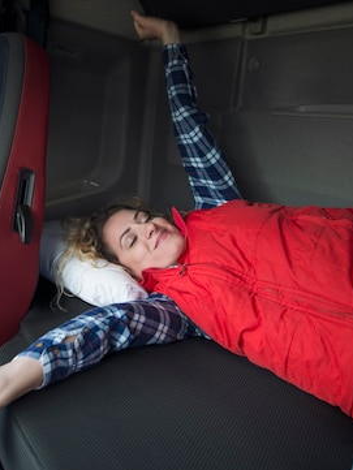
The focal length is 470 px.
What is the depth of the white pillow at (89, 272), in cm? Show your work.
Edge pixels: (44, 224), (142, 299)
True size: about 41.6 cm
Apparent size = sqrt((142 - 44)^2 + (299 - 224)^2) = 123 px
Depth = focal length * true size / apparent size = 470 * 41.6 / 123 = 159.0 cm
